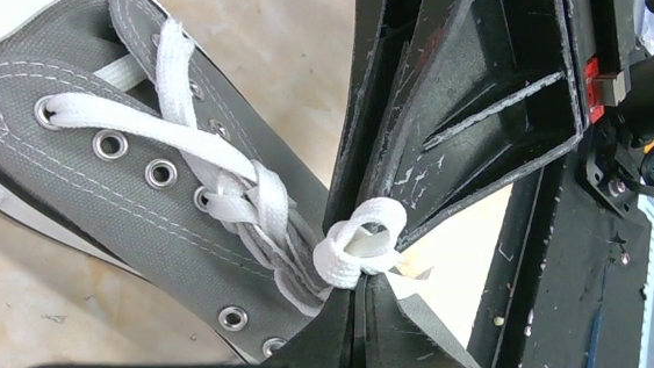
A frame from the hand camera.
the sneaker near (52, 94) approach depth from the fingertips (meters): 0.033
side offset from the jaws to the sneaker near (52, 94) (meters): left by 0.086
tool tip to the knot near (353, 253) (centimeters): 1.9
